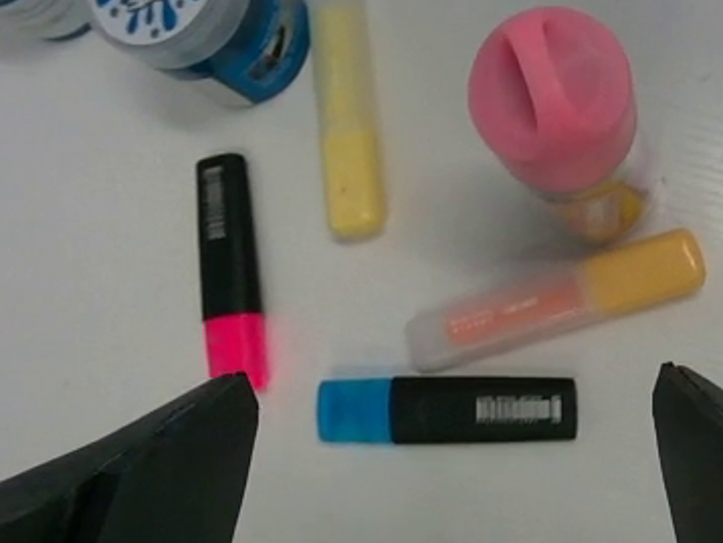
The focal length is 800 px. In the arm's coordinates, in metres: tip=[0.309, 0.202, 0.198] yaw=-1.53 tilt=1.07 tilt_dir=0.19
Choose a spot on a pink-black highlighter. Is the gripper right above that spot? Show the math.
Pink-black highlighter: pixel (227, 239)
Where the gripper would land: (580, 406)
Offset right in the picture ~ -0.148 m
Offset up in the picture ~ 0.073 m
Picture right, in the arm's axes = (cos(yaw), sin(yaw)) = (cos(-1.53), sin(-1.53)) = (0.041, -0.999)
Picture up, in the arm's axes = (-sin(yaw), cos(yaw)) = (0.999, 0.041)
Move = offset right * picture right + offset up * picture up = -0.148 * (0.041, -0.999) + 0.073 * (0.999, 0.041) = (0.067, 0.151) m
Target = tip + move = (0.309, 0.202) + (0.067, 0.151) = (0.376, 0.353) m
Distance to move = sqrt(0.067**2 + 0.151**2) = 0.165 m
Lined up (within 0.02 m)? 0.165 >= 0.02, so no
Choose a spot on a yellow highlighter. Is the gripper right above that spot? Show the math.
Yellow highlighter: pixel (340, 19)
Where the gripper would land: (580, 406)
Offset right in the picture ~ -0.096 m
Offset up in the picture ~ 0.165 m
Picture right, in the arm's axes = (cos(yaw), sin(yaw)) = (cos(-1.53), sin(-1.53)) = (0.041, -0.999)
Picture up, in the arm's axes = (-sin(yaw), cos(yaw)) = (0.999, 0.041)
Move = offset right * picture right + offset up * picture up = -0.096 * (0.041, -0.999) + 0.165 * (0.999, 0.041) = (0.161, 0.103) m
Target = tip + move = (0.309, 0.202) + (0.161, 0.103) = (0.470, 0.305) m
Distance to move = sqrt(0.161**2 + 0.103**2) = 0.191 m
Lined up (within 0.02 m)? 0.191 >= 0.02, so no
